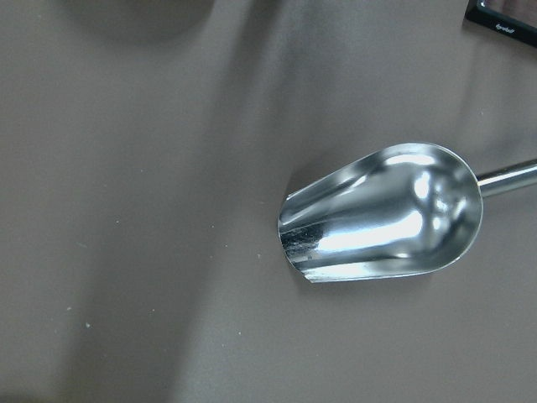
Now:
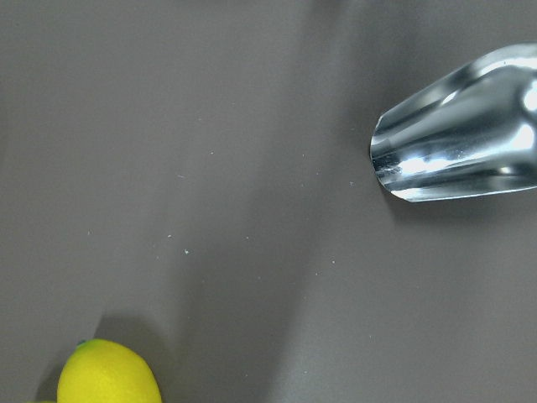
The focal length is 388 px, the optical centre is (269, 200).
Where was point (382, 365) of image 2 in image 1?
out of view
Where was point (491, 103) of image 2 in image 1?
[387, 191]
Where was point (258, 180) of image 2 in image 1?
[165, 251]
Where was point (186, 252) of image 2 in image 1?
[88, 325]
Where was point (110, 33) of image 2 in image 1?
[3, 83]
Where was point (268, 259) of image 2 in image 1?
[175, 332]
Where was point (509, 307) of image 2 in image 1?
[397, 373]
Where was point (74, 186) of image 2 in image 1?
out of view
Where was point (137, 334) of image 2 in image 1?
out of view
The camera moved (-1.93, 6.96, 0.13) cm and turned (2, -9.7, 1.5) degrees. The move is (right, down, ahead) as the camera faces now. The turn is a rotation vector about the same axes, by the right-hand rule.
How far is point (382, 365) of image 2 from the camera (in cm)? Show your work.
Same point in image 1: out of view, so can't triangulate
Depth by eye ≈ 30.0 cm
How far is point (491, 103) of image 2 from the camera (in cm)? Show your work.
Same point in image 1: (387, 191)
Lens distortion: small
With the camera's turn undone = (387, 191) rotated by (-2, 9.7, -1.5) degrees = (463, 200)
Disparity in y = 200 - 103 = 97 px
Pixels from centre = 200 - 200 = 0 px
Depth = (focal length × move down - pixels from centre × move ahead) / disparity = (388 × 6.96 - 0 × 0.13) / 97 = (2700.48 - 0) / 97 = 2700.48 / 97 = 27.8 cm
